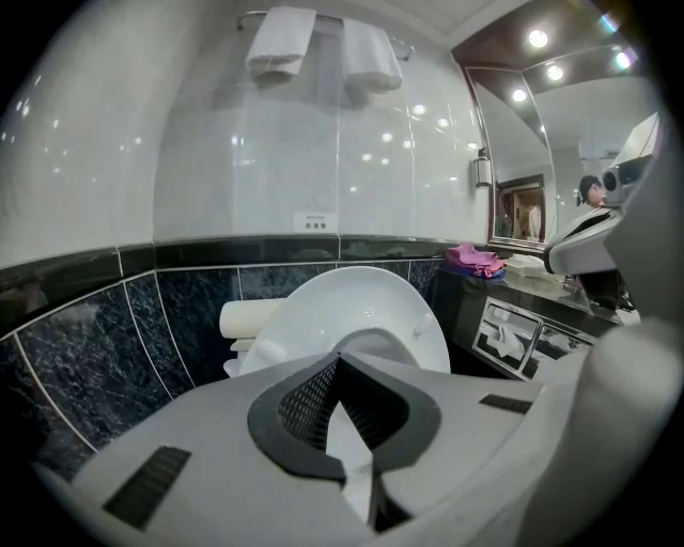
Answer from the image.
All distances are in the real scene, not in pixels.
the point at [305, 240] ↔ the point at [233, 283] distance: 0.195 meters
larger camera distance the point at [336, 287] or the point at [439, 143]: The point at [439, 143]
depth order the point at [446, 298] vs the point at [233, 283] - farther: The point at [446, 298]
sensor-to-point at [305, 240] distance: 0.362 meters
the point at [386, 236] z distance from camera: 0.422 meters
